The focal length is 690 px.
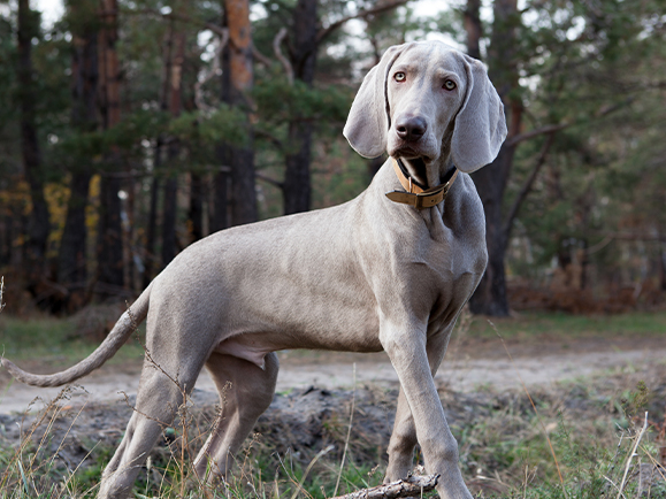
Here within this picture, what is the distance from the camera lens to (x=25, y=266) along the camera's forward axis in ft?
56.1

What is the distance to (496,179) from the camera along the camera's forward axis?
14443mm

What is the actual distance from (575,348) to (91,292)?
9.47 m

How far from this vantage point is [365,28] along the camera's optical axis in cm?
1863

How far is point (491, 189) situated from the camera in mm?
14251

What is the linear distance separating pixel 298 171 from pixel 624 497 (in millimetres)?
10286

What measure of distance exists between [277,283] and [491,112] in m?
1.21

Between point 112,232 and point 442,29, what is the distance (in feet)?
36.5

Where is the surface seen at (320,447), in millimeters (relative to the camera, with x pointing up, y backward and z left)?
(-1365, -4716, 87)

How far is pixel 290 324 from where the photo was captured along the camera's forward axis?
3.14 metres

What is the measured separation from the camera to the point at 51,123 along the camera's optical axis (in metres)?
17.3

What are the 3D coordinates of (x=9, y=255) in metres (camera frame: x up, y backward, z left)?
(-0.29, -31.68, 15.02)

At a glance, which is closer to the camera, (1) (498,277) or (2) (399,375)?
(2) (399,375)

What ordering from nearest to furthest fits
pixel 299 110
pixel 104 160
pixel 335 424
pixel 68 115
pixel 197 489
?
pixel 197 489 → pixel 335 424 → pixel 299 110 → pixel 104 160 → pixel 68 115

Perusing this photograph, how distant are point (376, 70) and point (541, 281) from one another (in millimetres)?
22283

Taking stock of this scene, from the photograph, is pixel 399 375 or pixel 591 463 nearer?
pixel 399 375

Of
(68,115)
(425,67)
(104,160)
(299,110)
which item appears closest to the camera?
(425,67)

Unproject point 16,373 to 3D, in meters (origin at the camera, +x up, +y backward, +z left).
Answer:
(-0.57, -3.12, 1.45)

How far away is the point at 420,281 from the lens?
272 centimetres

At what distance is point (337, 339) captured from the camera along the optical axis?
307 centimetres

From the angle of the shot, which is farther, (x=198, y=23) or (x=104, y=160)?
(x=104, y=160)

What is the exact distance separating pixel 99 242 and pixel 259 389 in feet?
45.8

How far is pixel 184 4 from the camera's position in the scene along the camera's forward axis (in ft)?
37.5
